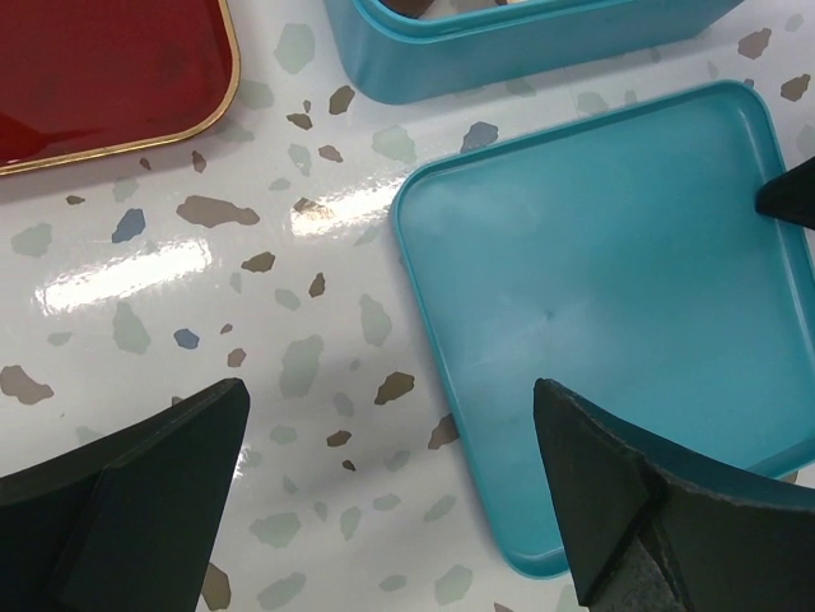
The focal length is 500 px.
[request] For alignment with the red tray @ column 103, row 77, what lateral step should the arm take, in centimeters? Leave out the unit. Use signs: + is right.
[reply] -11.1
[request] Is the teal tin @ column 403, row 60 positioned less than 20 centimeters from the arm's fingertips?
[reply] yes
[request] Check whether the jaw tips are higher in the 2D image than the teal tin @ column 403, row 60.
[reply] no
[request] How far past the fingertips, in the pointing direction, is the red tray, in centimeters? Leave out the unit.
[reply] 11.3
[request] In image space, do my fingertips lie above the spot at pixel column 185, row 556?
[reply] yes
